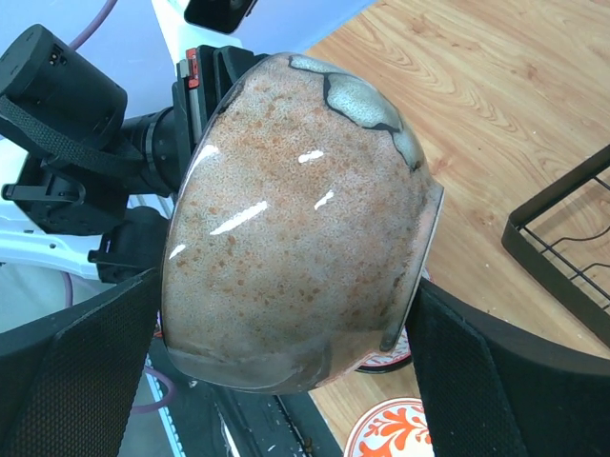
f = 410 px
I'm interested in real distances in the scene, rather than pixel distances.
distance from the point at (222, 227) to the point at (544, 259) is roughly 0.355 meters
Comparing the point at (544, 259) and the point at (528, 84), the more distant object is the point at (528, 84).
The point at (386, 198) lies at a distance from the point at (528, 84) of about 0.523 meters.
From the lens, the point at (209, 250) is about 0.107 meters away.
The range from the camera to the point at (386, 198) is 0.115 meters.
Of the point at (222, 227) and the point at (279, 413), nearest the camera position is the point at (222, 227).
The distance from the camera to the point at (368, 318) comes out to 0.118 meters.
